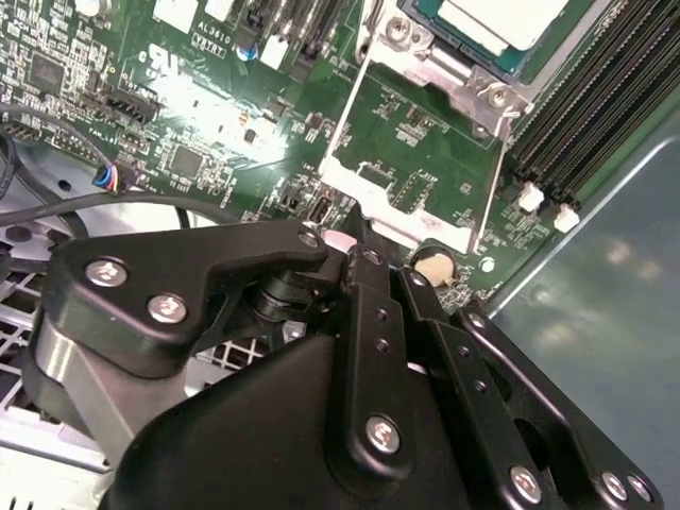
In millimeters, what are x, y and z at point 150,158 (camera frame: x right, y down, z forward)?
(-80, -40, 179)

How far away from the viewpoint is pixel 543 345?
184mm

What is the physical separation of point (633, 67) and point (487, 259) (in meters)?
0.10

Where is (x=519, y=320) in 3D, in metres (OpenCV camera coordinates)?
(0.086, 0.033, 0.201)

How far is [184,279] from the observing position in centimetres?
8.0

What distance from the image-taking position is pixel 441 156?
0.18 metres

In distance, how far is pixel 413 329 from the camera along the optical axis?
11.1 cm

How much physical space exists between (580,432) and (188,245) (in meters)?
0.10

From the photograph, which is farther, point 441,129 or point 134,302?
point 441,129

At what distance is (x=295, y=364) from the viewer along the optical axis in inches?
3.14

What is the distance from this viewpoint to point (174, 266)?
82 mm

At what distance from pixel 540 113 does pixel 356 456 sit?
15.9cm

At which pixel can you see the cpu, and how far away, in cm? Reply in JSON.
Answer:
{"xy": [499, 21], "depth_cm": 14.5}

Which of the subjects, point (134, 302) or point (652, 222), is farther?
point (652, 222)

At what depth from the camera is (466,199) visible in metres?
0.19

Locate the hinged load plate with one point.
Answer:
(430, 227)

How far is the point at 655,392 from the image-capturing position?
17.1 cm

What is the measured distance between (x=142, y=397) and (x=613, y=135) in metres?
0.19

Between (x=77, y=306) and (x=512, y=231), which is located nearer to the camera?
(x=77, y=306)
